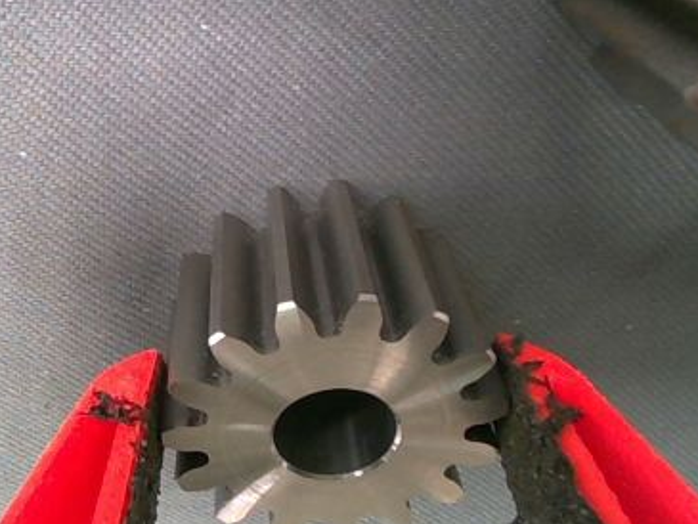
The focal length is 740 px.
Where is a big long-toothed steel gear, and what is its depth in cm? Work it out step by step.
Position in the image: (329, 381)
Edges: (168, 354), (491, 366)
Apparent span = √((491 − 168)² + (366 − 354)²) = 323 px
True span ≈ 3.7 cm
Depth = focal length × true span ÷ apparent span = 740 × 3.7 ÷ 323 = 8.5 cm
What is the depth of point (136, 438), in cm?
7.6
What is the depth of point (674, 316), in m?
0.116
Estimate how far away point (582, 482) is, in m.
0.069
